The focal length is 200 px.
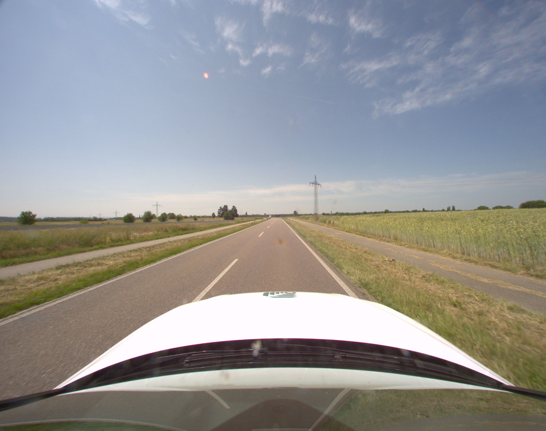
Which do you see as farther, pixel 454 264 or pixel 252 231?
pixel 252 231

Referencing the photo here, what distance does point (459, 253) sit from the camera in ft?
29.0

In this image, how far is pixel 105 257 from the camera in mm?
9194

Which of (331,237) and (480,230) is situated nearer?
(480,230)

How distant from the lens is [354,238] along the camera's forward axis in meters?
15.8

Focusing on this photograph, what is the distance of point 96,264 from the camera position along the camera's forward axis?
8071 millimetres

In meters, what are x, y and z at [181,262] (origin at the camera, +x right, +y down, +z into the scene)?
(-3.31, 1.66, 7.13)

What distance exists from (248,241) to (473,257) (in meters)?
10.6

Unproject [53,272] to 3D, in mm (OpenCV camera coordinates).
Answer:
(-7339, 1894, 6714)

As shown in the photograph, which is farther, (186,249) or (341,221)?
(341,221)

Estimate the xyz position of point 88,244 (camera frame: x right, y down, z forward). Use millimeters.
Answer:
(-11966, 1865, 12979)

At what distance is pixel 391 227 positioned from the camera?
595 inches

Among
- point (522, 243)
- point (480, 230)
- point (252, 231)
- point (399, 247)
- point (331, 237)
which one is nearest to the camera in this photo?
point (522, 243)

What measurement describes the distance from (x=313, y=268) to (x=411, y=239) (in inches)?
384

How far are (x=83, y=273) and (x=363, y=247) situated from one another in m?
11.7

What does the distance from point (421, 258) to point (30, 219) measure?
117316 millimetres

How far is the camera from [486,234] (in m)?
8.60

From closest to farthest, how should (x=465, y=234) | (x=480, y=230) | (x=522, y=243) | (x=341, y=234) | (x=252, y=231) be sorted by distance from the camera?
(x=522, y=243), (x=480, y=230), (x=465, y=234), (x=341, y=234), (x=252, y=231)

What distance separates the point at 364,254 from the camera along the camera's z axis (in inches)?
333

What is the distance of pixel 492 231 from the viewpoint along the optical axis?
8328 mm

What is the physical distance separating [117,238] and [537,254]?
22.3 meters

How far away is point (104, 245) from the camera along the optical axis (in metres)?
13.2

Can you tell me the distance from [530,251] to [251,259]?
9.50m
